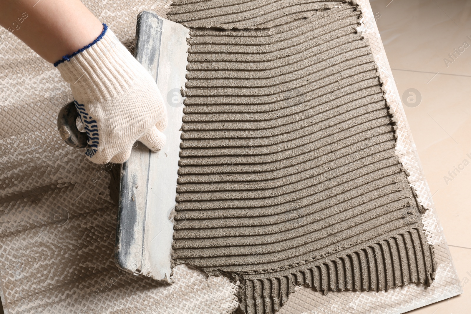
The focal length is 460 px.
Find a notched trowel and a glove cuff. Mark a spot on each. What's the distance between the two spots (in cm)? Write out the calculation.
Notched trowel: pixel (144, 163), depth ≈ 55.1 cm
Glove cuff: pixel (99, 69), depth ≈ 44.2 cm
Difference across the image ≈ 9.5 cm
Depth difference = 55.1 - 44.2 = 10.9 cm
Straight-line distance = sqrt(difference across the image^2 + depth difference^2) = sqrt(9.5^2 + 10.9^2) = 14.5 cm
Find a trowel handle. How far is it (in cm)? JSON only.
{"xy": [71, 127], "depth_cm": 46.1}
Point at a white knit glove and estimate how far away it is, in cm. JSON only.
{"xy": [114, 99], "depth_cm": 46.1}
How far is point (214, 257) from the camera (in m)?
0.586
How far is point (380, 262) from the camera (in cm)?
60.4
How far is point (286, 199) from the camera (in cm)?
60.5
